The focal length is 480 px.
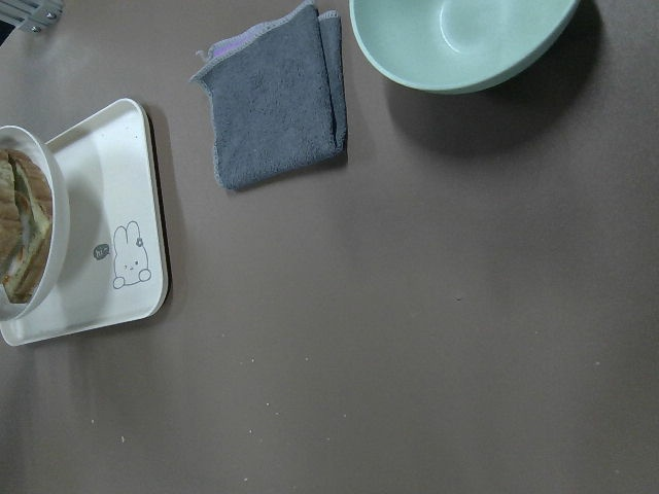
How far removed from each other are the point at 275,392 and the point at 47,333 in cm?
32.9

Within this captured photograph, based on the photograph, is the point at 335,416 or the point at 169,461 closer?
the point at 335,416

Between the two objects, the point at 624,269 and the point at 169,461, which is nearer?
the point at 624,269

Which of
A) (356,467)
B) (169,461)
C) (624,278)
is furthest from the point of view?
(169,461)

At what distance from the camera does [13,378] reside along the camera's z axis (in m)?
0.595

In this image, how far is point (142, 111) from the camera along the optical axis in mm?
469

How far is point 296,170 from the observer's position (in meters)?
0.380

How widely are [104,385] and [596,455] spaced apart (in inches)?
17.80

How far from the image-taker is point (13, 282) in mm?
436

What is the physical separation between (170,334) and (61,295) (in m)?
0.184

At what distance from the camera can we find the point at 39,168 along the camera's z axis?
0.436 metres

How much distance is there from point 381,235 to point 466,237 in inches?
2.39

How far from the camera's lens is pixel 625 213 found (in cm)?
26.2

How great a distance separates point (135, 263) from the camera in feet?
1.561

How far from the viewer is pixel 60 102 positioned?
0.561 metres

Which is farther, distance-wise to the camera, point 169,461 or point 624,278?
point 169,461

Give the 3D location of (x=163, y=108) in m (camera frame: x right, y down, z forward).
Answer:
(-0.164, -0.134, 0.465)

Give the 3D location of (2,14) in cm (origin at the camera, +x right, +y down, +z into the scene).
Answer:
(-37.8, -26.6, 54.5)

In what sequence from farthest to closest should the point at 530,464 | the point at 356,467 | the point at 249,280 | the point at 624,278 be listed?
1. the point at 249,280
2. the point at 356,467
3. the point at 530,464
4. the point at 624,278

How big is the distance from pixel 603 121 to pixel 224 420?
0.359m

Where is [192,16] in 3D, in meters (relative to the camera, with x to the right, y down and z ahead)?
(-0.131, -0.216, 0.448)

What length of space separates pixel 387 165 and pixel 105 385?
37.9 centimetres

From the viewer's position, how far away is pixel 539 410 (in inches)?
11.05
